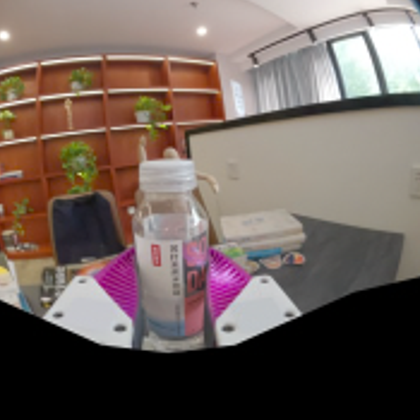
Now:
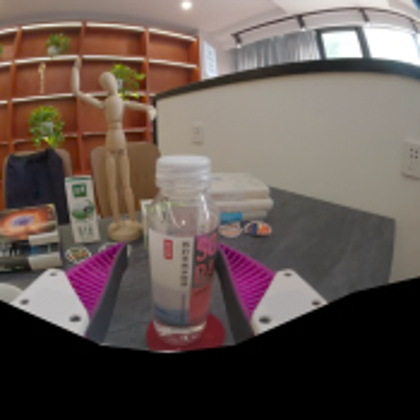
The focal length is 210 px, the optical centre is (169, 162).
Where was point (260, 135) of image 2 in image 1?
[291, 170]
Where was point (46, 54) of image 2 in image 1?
[70, 89]
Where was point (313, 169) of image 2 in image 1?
[337, 198]
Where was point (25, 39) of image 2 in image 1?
[46, 75]
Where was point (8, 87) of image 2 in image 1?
[35, 123]
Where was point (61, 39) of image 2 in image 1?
[83, 74]
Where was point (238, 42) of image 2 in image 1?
[255, 61]
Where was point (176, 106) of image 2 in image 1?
[209, 142]
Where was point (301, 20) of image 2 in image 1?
[311, 33]
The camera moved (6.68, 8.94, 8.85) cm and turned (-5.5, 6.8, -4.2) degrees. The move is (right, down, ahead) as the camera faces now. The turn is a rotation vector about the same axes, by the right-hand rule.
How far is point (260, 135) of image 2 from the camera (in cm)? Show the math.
In image 1: (291, 170)
Lens distortion: too large to triangulate
Depth ≈ 70.2 cm
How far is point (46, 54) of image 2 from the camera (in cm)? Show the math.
In image 1: (70, 89)
Lens distortion: too large to triangulate
Depth ≈ 187.1 cm
